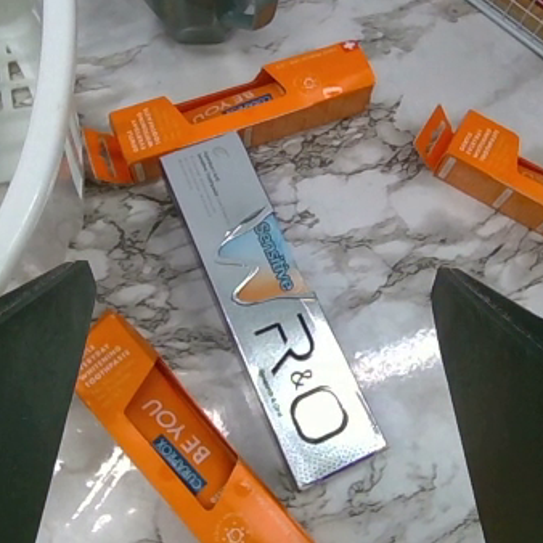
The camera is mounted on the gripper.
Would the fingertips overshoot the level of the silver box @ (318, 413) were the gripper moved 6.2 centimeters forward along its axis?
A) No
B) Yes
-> B)
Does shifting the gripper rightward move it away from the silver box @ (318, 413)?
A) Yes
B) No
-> B)
